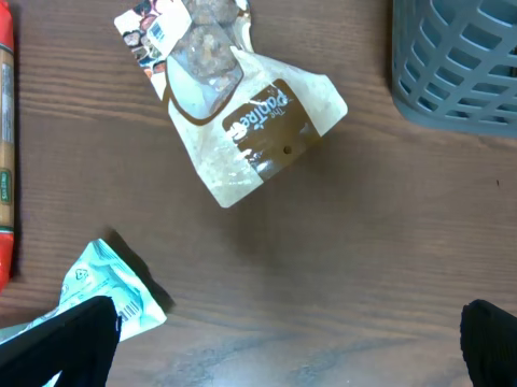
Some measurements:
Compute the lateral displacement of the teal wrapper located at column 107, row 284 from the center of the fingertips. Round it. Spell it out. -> left: fourteen centimetres
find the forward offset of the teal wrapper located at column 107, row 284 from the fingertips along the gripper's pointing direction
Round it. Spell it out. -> thirteen centimetres
